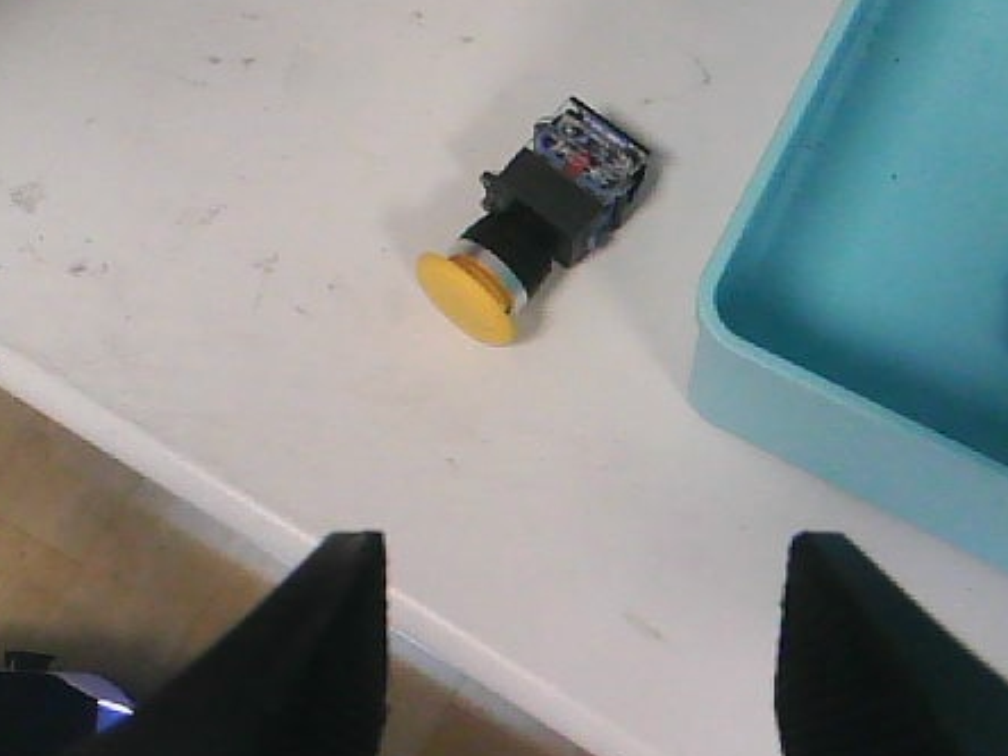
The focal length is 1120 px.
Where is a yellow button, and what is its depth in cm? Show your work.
Location: (457, 284)
Edge pixels: (426, 252), (512, 339)
Apparent size = √((512 - 426)² + (339 - 252)²) = 122 px
Actual size ≈ 3.7 cm
Depth = focal length · actual size / apparent size = 1120 · 3.7 / 122 = 34.0 cm
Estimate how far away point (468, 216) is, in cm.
37.7
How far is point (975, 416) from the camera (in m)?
0.36
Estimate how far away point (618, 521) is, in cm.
35.0
